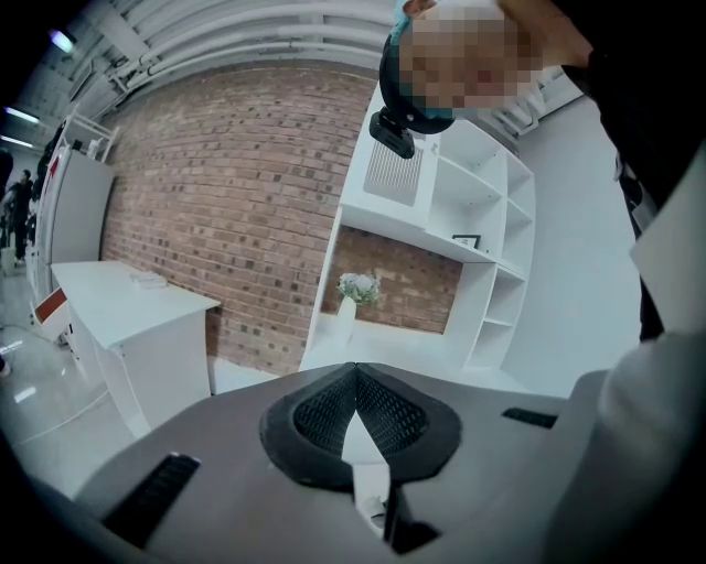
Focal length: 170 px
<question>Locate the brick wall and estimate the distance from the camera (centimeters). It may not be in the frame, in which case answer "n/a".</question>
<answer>(221, 188), 68.8cm</answer>
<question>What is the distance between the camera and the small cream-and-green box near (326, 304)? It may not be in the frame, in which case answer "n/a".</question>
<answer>n/a</answer>
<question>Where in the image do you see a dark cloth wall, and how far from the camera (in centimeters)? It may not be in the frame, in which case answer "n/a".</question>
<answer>n/a</answer>
